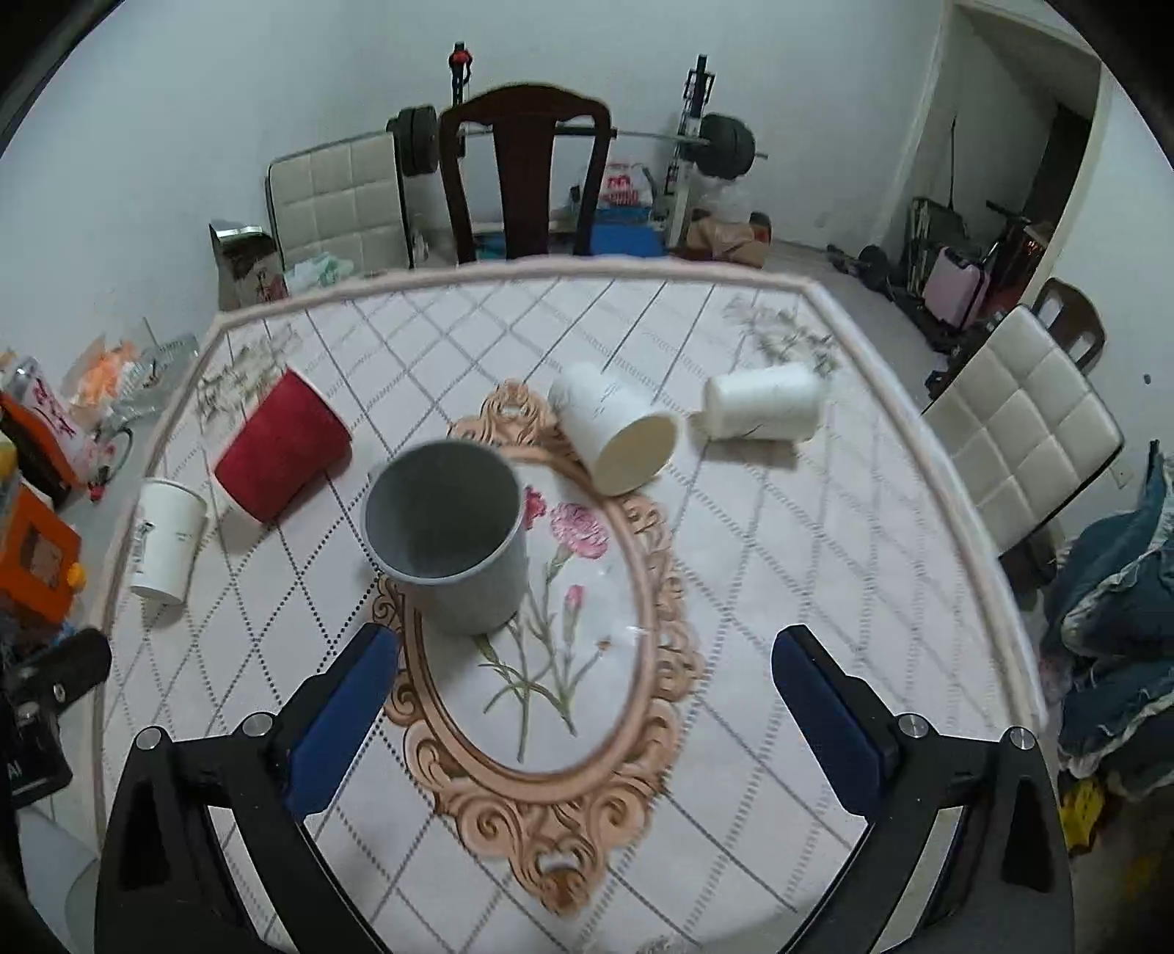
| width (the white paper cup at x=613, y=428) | 6.0cm |
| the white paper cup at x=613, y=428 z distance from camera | 29.4cm |
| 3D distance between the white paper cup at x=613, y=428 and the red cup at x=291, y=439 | 23.5cm |
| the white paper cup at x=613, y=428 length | 10.4cm |
